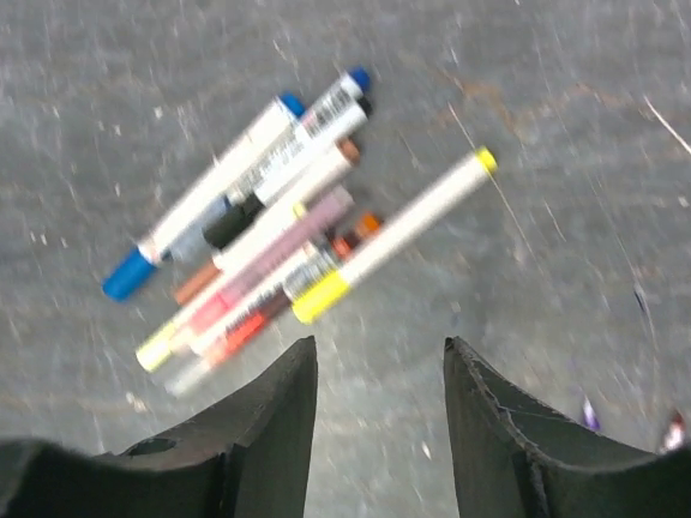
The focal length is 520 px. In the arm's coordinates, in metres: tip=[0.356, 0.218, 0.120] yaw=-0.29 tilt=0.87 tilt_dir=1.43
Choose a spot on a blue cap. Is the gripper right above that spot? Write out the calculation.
Blue cap: pixel (136, 269)
Spot straight below the gripper: (421, 317)
Error right in the picture ≈ -0.148 m
Error up in the picture ≈ 0.025 m
Picture right, in the arm's axes = (cos(yaw), sin(yaw)) = (cos(-0.29), sin(-0.29)) = (0.958, -0.286)
Picture up, in the arm's axes = (-sin(yaw), cos(yaw)) = (0.286, 0.958)
Move = error right * picture right + error up * picture up = -0.148 * (0.958, -0.286) + 0.025 * (0.286, 0.958) = (-0.135, 0.066) m
Target = tip + move = (0.356, 0.218) + (-0.135, 0.066) = (0.221, 0.284) m
Distance to move = sqrt((-0.135)^2 + 0.066^2) = 0.150 m
Lined up (within 0.02 m)? 0.150 >= 0.02, so no
